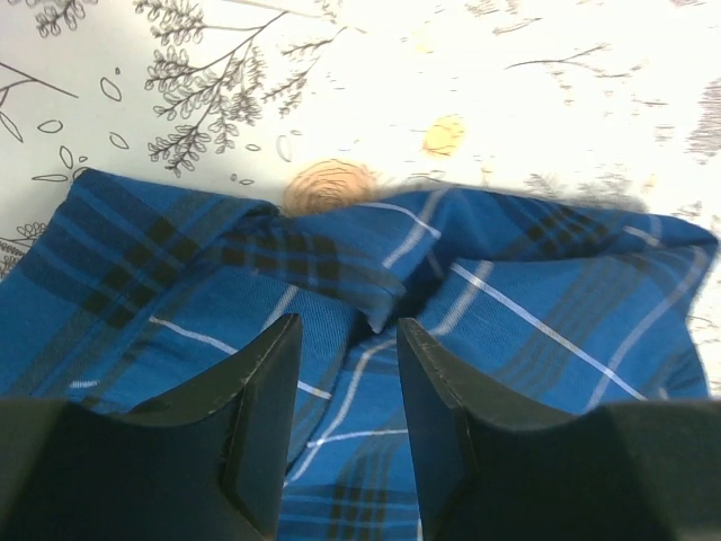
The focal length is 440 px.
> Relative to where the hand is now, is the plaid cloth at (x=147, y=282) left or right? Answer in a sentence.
Horizontally, the plaid cloth at (x=147, y=282) is offset from the gripper to the left.
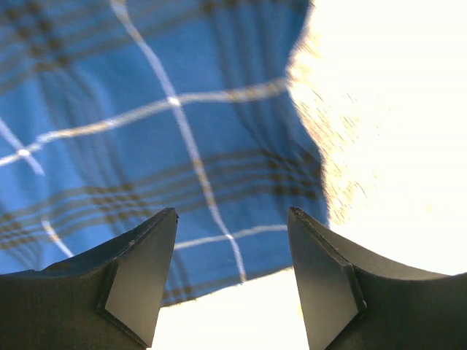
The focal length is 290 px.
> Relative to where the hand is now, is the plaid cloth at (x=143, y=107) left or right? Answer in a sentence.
Horizontally, the plaid cloth at (x=143, y=107) is offset from the gripper to the left.
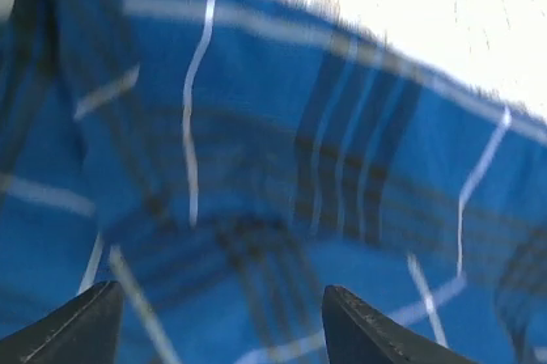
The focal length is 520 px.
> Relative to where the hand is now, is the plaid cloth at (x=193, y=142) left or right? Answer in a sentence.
Horizontally, the plaid cloth at (x=193, y=142) is offset from the gripper to the left.
